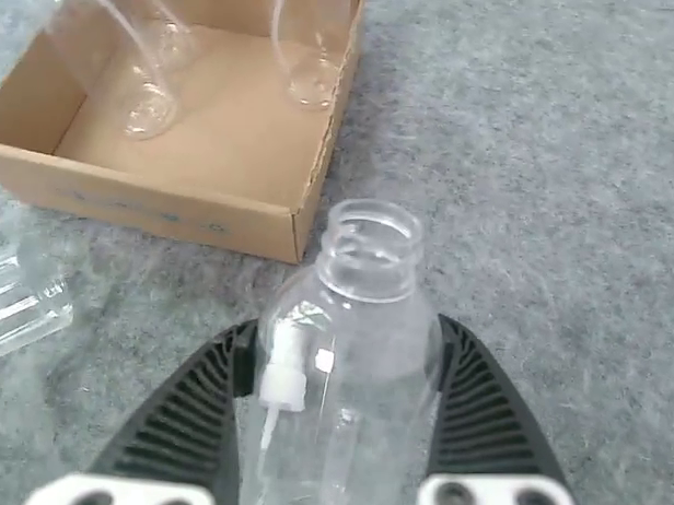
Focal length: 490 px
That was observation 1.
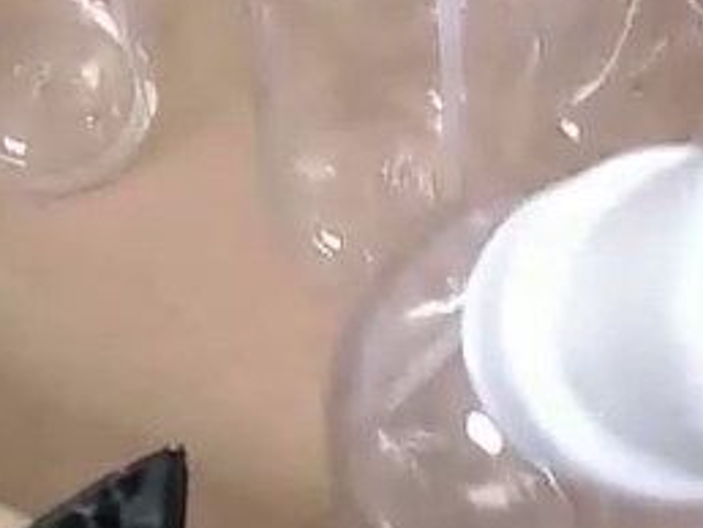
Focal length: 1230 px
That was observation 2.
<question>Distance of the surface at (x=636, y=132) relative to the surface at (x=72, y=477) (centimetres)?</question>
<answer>11.6</answer>
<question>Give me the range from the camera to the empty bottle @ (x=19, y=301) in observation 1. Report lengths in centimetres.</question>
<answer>24.9</answer>
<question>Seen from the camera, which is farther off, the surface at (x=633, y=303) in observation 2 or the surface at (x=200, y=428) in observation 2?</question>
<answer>surface at (x=200, y=428) in observation 2</answer>
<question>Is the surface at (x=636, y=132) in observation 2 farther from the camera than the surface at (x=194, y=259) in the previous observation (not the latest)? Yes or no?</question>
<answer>No.</answer>
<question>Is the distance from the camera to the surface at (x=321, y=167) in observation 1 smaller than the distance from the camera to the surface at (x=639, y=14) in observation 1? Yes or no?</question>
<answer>Yes.</answer>
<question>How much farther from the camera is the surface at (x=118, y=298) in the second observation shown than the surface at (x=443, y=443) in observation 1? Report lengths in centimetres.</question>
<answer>11.8</answer>
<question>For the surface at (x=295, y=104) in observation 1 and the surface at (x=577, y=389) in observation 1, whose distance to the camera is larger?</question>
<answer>surface at (x=295, y=104) in observation 1</answer>
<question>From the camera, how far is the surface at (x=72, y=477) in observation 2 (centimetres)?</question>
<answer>19.9</answer>
